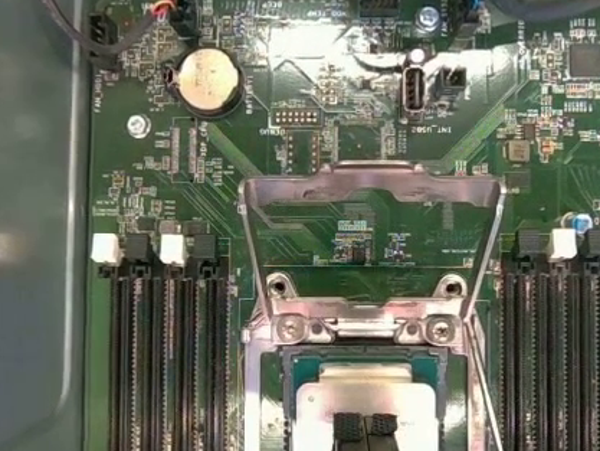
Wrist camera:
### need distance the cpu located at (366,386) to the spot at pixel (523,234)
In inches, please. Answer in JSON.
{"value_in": 2.6}

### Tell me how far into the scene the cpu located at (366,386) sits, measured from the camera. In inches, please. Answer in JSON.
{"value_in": 6.8}

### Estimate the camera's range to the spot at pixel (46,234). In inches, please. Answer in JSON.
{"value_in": 6.7}

